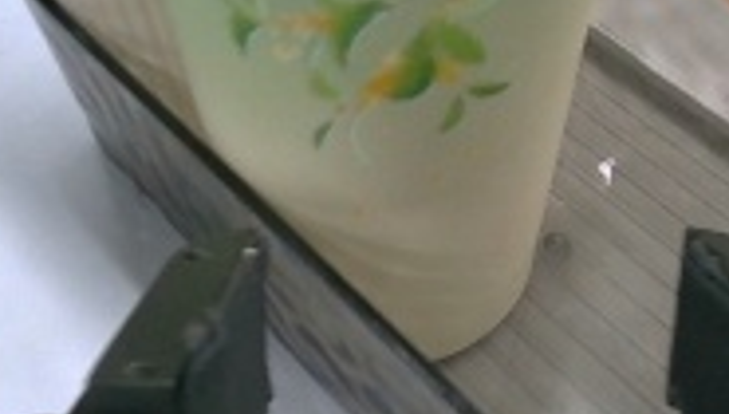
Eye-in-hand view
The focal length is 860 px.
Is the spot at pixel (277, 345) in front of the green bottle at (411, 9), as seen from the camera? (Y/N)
N

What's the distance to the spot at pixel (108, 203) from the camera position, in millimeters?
259 mm

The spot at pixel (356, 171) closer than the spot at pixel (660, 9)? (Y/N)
Y

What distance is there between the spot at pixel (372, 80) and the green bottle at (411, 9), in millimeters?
15 mm

